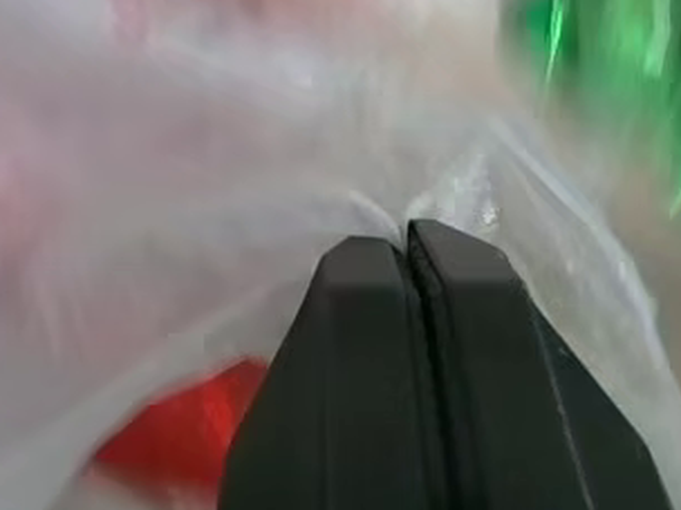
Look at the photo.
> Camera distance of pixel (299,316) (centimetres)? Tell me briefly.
7.6 centimetres, roughly.
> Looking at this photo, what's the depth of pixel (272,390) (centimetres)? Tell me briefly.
That's 7.0 centimetres.
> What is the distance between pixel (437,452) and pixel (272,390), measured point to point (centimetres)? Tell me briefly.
The distance is about 1.4 centimetres.
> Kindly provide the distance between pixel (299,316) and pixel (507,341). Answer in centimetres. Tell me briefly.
My estimate is 1.8 centimetres.
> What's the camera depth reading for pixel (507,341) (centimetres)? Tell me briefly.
Depth: 7.1 centimetres.
